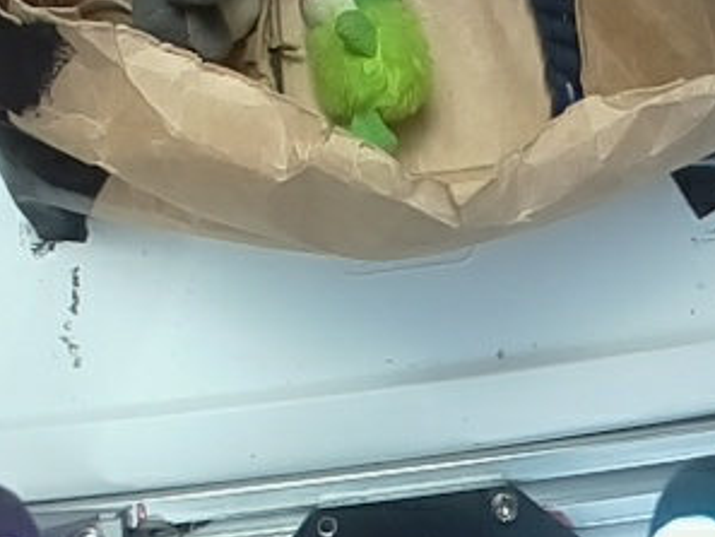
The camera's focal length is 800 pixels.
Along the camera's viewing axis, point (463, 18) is 28.9cm out.
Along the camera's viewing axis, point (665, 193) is 28.9cm out.
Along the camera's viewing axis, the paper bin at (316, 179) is 16.2cm out.
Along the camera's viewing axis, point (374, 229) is 17.1cm out.
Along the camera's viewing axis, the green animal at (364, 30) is 24.8cm out.
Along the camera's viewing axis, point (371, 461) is 28.3cm out.
